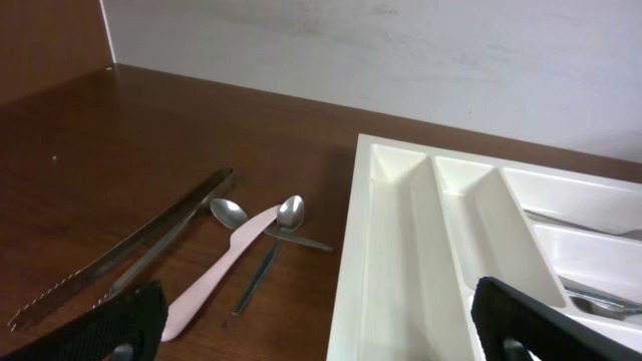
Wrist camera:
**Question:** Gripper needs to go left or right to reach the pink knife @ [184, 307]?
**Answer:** left

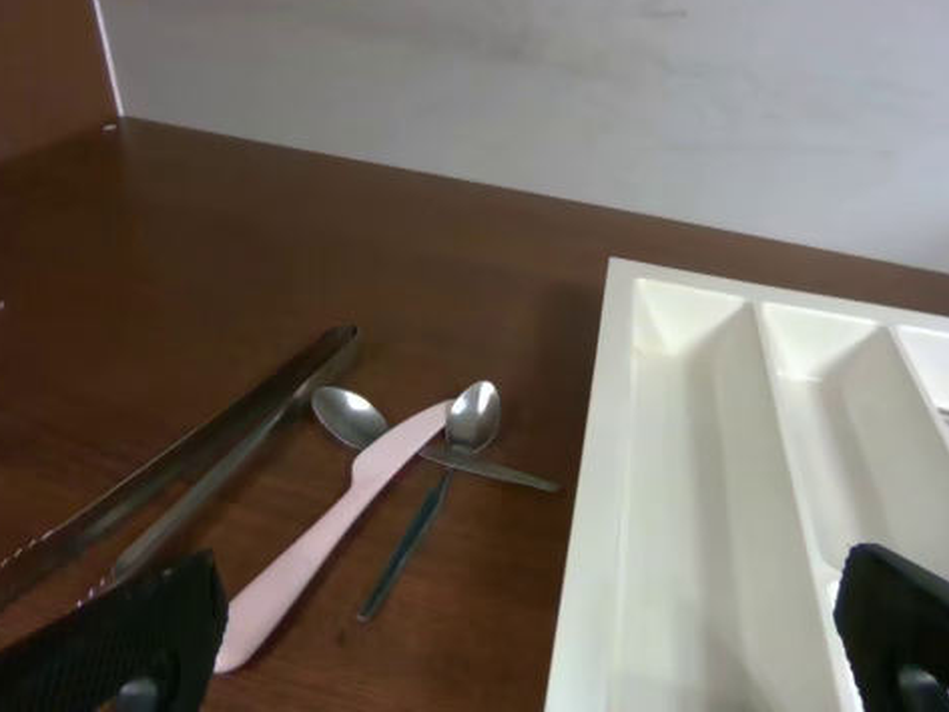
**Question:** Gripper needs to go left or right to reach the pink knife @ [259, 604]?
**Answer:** left

